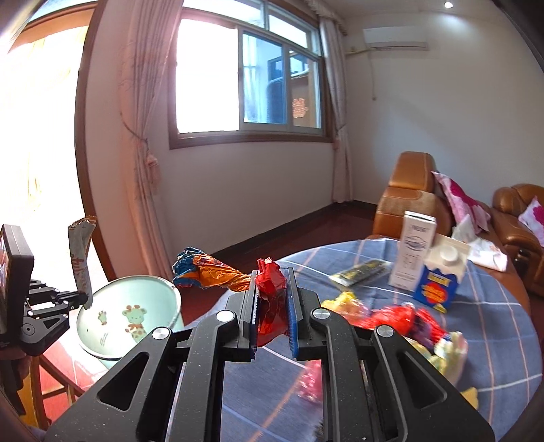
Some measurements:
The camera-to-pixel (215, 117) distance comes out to 1280 mm.
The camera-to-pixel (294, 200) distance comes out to 2001 mm.
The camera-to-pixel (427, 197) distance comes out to 903 mm.
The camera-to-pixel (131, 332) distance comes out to 365 mm.
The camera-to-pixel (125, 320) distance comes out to 355 mm.
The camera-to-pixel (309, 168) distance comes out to 2047 mm.
